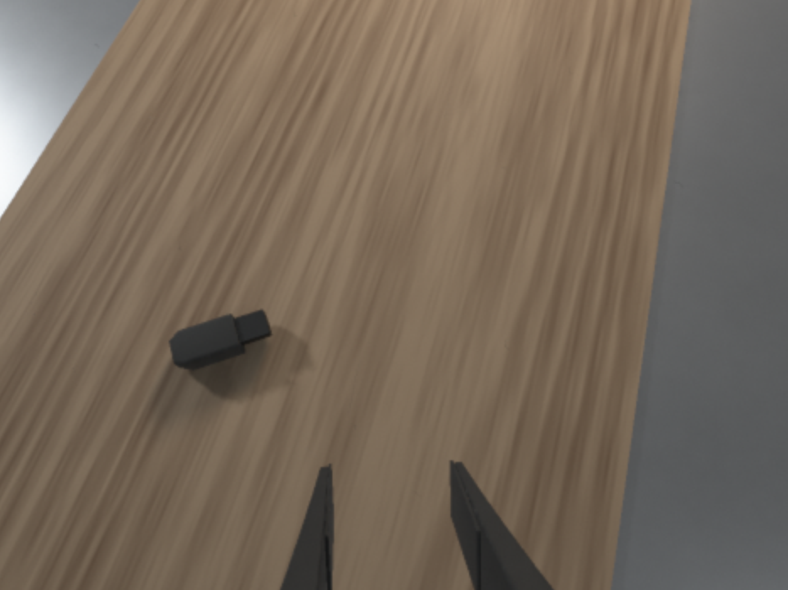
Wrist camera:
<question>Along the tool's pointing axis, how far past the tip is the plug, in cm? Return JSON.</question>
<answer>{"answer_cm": 11.4}</answer>
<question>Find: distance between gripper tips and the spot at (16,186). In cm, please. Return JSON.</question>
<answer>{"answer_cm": 30.6}</answer>
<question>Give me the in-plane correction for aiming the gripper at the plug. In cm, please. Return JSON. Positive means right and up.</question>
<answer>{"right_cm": -7.7, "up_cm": 1.1}</answer>
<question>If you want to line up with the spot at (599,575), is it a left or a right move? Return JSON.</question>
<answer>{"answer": "right"}</answer>
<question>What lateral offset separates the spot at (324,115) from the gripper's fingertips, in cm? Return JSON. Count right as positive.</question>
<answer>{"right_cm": -2.7}</answer>
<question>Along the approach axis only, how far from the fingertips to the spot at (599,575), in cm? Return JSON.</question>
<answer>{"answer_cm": 6.5}</answer>
